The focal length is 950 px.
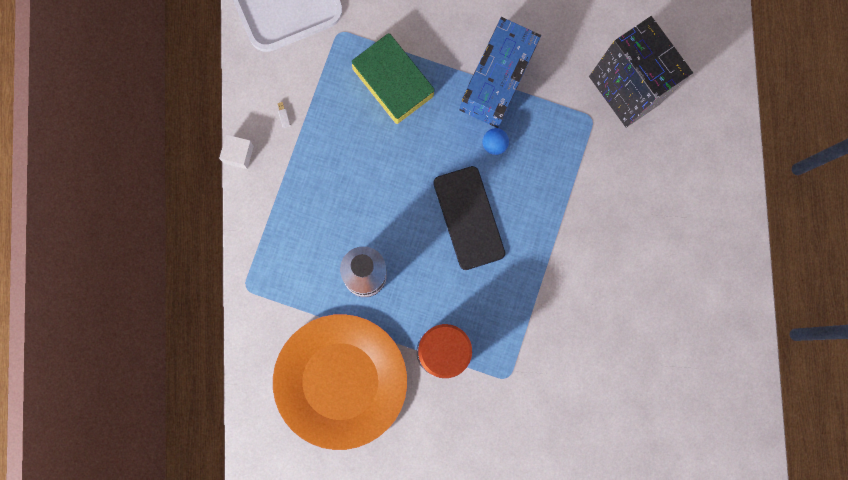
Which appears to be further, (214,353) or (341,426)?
(214,353)

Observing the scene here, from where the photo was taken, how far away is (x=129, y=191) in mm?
1841

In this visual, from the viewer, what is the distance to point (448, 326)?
1307mm

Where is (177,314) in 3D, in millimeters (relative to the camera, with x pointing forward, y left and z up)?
(2107, 545, -165)

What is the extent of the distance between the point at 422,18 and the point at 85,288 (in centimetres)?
69.8

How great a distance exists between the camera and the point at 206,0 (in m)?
2.198

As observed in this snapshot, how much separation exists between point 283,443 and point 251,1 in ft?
2.196

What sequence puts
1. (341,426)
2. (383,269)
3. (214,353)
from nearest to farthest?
(383,269) < (341,426) < (214,353)

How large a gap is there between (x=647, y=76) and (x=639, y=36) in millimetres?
57

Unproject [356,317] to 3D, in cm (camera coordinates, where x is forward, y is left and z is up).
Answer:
(139.6, 9.9, -11.3)

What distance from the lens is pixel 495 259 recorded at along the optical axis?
55.98 inches

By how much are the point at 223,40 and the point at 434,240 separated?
445 millimetres

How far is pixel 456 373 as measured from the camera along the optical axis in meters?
1.299

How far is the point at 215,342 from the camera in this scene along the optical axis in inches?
82.79

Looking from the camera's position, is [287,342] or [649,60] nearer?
[649,60]

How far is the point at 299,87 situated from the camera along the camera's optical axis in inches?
57.23

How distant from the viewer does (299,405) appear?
4.543 feet

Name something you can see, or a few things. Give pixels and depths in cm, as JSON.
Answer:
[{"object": "can", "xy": [444, 351], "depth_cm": 130.1}, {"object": "phone", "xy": [469, 218], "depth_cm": 142.8}]
